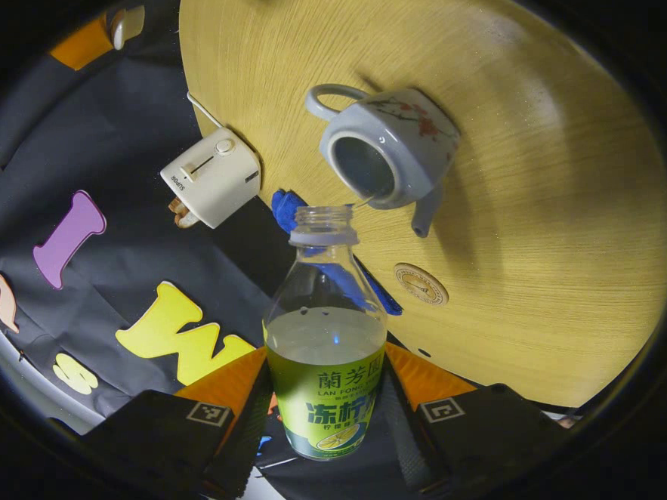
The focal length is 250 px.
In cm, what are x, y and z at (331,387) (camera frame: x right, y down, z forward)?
(0.0, 6.6, 8.6)

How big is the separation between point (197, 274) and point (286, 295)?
1.786ft

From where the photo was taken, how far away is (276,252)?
24.59 inches

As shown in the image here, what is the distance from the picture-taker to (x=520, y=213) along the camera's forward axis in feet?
0.408

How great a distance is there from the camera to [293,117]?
224 millimetres

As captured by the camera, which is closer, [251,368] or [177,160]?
[251,368]

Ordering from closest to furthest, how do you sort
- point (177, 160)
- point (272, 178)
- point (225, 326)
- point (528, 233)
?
point (528, 233), point (177, 160), point (272, 178), point (225, 326)

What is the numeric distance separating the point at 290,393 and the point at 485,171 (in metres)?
0.178

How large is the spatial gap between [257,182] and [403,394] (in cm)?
44.0

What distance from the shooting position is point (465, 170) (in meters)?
0.136

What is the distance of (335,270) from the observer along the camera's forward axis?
3.77 inches

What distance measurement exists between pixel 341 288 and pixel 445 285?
0.225 meters

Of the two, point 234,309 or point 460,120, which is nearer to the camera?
point 460,120

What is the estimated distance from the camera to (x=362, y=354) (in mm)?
89

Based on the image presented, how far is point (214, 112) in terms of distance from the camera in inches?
13.61

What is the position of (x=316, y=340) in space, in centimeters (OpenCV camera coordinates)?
(-0.6, 4.0, 8.8)

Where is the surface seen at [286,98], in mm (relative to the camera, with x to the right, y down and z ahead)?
(-46, -178, 201)

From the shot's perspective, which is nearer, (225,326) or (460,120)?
(460,120)

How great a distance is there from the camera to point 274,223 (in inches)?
24.62

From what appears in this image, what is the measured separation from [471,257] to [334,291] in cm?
16.8

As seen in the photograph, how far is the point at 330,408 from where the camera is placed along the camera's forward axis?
0.088m

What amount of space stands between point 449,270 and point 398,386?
190 millimetres

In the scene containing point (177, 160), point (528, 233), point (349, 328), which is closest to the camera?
point (349, 328)
